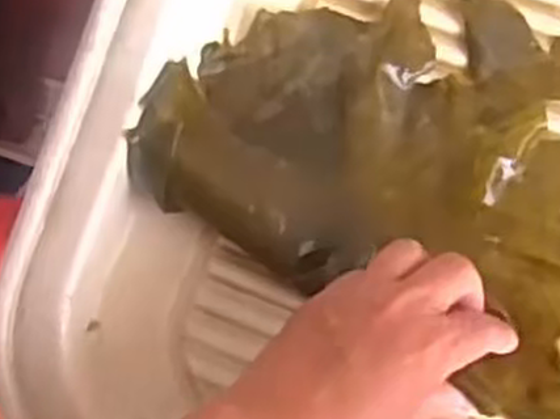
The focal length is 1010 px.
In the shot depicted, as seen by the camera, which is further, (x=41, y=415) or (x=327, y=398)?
(x=41, y=415)

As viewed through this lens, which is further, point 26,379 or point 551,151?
point 551,151

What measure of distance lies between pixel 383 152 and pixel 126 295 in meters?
0.149

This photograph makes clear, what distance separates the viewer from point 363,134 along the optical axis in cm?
51.6

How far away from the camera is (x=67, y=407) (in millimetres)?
479

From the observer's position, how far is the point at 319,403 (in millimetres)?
402

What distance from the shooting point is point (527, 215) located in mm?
512

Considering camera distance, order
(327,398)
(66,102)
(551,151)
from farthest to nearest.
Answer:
(551,151)
(66,102)
(327,398)

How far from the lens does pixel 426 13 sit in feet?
1.759

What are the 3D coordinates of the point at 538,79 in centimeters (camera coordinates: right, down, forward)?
(13.0, -6.6, 52.1)

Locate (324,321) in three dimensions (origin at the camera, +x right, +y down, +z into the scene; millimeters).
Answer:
(19, 48, 433)

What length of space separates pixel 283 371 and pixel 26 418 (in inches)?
5.36

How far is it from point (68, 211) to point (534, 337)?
0.748 feet

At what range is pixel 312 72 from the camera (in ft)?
1.751

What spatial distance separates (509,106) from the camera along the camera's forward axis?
52.4 cm

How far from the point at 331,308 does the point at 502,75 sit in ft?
0.551

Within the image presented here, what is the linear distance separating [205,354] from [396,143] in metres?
0.144

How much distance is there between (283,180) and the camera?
50.5 centimetres

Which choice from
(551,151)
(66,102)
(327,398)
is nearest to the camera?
(327,398)

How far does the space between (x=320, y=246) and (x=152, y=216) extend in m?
0.088

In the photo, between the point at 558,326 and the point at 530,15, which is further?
the point at 530,15

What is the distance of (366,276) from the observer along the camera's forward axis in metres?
0.453

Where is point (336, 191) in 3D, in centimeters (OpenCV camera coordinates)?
(2.8, -0.9, 50.7)
